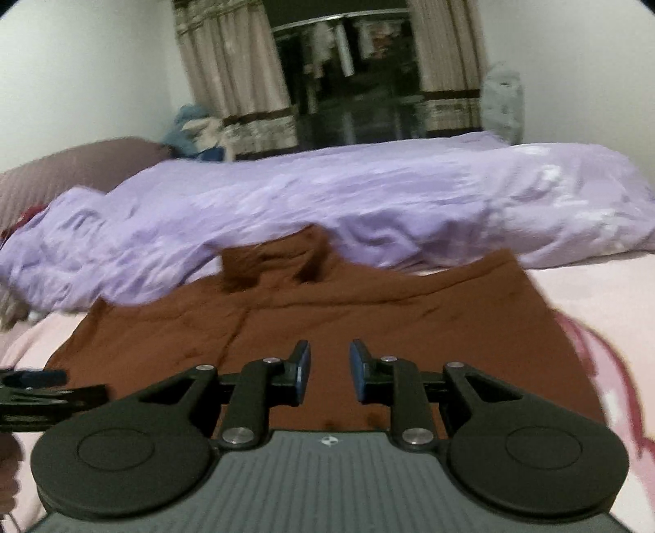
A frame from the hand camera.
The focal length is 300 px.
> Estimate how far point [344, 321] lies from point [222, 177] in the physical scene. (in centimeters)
About 133 cm apart.
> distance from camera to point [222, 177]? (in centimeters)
Roughly 138 cm from the viewpoint.
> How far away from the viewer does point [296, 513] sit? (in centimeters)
I'd say 4 cm.
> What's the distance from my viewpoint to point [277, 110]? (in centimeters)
About 210 cm from the camera.
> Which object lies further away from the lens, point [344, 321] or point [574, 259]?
Probably point [574, 259].
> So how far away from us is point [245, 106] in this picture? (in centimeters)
Maybe 205 cm.
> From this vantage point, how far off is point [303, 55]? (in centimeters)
Maybe 247 cm.
